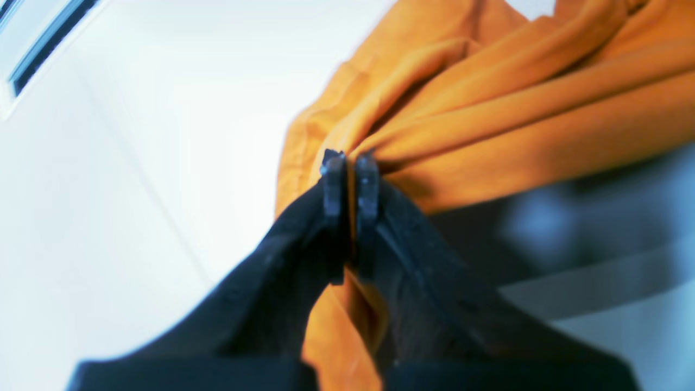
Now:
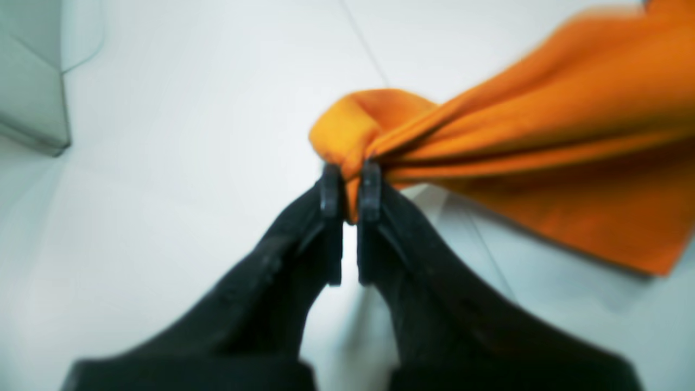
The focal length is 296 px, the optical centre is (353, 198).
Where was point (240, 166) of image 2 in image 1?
[63, 332]
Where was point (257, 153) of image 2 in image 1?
[74, 313]
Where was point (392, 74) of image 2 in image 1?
[176, 195]
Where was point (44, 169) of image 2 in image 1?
out of view
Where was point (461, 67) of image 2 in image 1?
[232, 172]
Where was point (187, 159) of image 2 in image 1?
[20, 334]
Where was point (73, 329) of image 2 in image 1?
out of view
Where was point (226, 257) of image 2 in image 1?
out of view
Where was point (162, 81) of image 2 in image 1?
out of view
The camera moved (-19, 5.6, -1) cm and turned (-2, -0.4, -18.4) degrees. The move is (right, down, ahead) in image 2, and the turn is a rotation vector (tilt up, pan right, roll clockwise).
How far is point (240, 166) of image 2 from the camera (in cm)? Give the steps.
Same point in image 1: (63, 332)
Lens distortion: too large to triangulate
Depth: about 29.3 cm
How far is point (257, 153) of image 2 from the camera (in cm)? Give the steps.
Same point in image 1: (74, 313)
Lens distortion: small
Corrected for the turn = (74, 313) rotated by (2, 0.4, 18.4) degrees = (60, 209)
Disparity in x = 60 - 257 = -197 px
Pixels from centre = 60 - 353 = -293 px
Depth = (focal length * move right - pixels from centre * move ahead) / disparity = (296 * (-19) - (-293) * (-1)) / (-197) = (-5624 - 293) / (-197) = -5917 / (-197) = 30.0 cm
